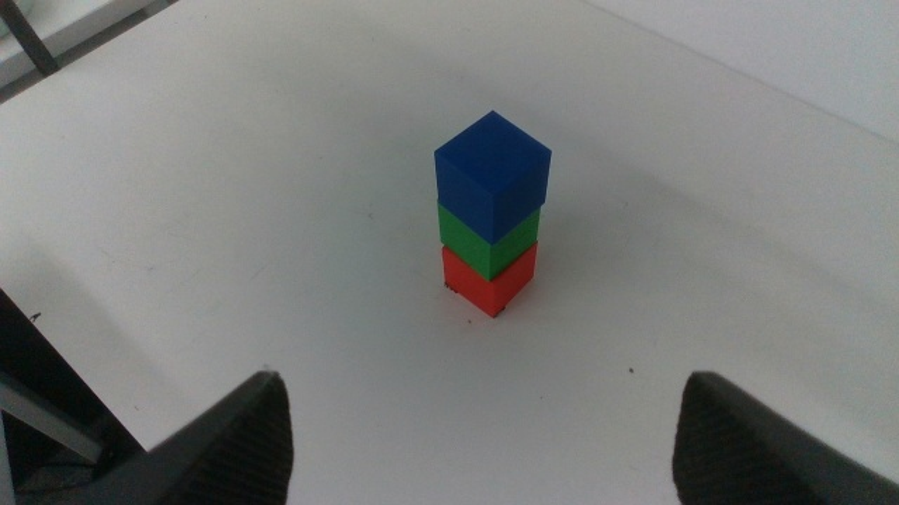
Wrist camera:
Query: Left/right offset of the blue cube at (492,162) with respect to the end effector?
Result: Right: 17 mm.
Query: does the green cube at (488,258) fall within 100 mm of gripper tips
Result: No.
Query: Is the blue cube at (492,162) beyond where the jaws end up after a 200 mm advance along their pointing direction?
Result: Yes.
